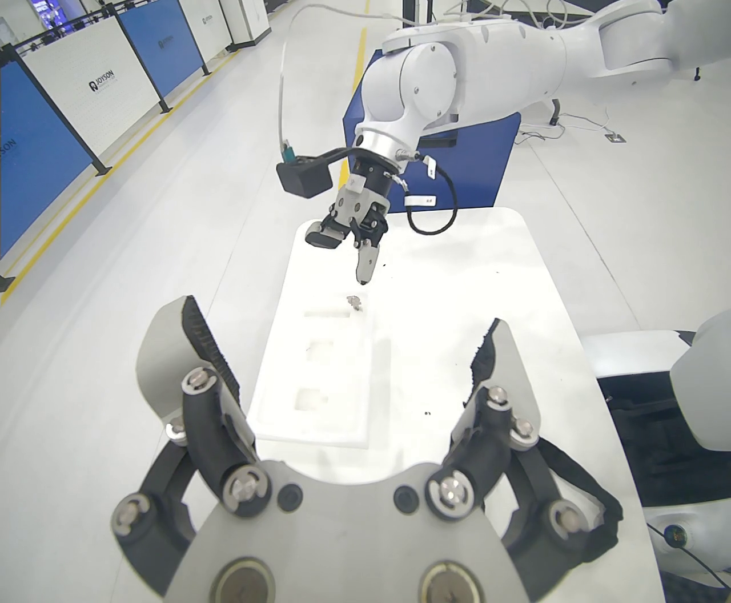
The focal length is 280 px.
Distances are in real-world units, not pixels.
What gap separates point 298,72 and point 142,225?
9.943 ft

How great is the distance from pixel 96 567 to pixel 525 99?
67.14 inches

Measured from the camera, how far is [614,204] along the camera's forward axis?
1.521 m

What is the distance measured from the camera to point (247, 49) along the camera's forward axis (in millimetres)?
4635

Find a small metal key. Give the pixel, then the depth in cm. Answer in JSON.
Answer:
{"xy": [354, 301], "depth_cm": 55.9}

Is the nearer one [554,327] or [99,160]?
[554,327]

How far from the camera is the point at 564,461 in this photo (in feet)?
1.217

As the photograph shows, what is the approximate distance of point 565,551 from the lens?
0.054 meters

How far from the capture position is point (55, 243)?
6.645 feet

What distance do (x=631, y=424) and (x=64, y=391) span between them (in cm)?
223.1

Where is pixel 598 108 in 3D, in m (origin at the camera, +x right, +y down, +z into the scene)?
(2.128, -1.700, 2.137)

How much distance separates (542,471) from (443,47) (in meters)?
0.392

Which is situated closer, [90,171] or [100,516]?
[100,516]

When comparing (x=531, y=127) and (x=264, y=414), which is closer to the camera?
(x=264, y=414)

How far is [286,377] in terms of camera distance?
1.603 feet

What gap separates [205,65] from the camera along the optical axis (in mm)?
4063

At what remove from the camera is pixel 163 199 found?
2140mm

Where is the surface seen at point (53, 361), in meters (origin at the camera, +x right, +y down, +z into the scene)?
(-1.601, 0.295, 1.365)
